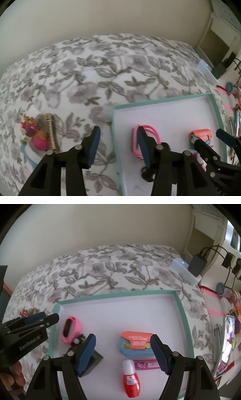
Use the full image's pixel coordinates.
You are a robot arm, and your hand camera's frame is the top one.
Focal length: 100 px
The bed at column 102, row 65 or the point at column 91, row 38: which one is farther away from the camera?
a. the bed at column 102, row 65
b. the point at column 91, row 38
b.
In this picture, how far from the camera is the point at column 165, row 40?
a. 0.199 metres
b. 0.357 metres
b.
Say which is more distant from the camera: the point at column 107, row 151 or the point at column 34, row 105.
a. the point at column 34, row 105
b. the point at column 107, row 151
a.
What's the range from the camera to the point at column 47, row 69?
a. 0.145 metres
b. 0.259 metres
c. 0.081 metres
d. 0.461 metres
b.
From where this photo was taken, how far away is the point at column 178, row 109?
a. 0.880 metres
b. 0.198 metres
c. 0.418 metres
b.
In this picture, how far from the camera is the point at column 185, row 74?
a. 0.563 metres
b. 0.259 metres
b.
